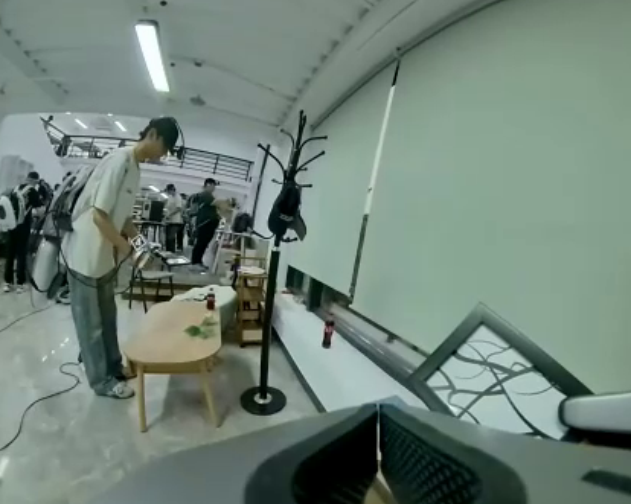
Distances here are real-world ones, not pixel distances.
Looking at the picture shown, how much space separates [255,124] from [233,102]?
1.953 feet

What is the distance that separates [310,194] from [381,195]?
4.487 ft

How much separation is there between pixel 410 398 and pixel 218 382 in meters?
1.33

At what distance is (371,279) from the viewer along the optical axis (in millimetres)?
1294

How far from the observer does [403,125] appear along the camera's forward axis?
126.9 centimetres

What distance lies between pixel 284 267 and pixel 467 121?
263.9cm

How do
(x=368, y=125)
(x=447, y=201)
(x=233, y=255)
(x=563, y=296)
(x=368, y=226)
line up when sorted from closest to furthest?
(x=563, y=296) < (x=447, y=201) < (x=368, y=226) < (x=368, y=125) < (x=233, y=255)

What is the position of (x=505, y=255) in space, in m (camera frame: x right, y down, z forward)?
(0.623, -0.014, 0.601)

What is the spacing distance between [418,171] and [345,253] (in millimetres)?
758

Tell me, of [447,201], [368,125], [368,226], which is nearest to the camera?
[447,201]

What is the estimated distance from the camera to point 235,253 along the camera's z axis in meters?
4.05

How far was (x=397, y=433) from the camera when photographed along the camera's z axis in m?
0.07

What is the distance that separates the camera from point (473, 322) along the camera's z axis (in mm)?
179

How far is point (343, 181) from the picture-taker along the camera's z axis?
186.7 cm

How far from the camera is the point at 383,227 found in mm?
1269

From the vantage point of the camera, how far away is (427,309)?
2.857ft

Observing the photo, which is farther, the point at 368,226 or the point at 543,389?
the point at 368,226

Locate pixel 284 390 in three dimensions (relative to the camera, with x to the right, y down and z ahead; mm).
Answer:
(-269, 978, 1499)

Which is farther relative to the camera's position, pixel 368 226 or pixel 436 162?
pixel 368 226

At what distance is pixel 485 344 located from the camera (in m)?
0.16

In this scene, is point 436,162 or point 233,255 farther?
point 233,255

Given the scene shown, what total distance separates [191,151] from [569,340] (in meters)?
6.60

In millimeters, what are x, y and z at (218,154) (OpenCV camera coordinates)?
(-2311, -2295, 5428)
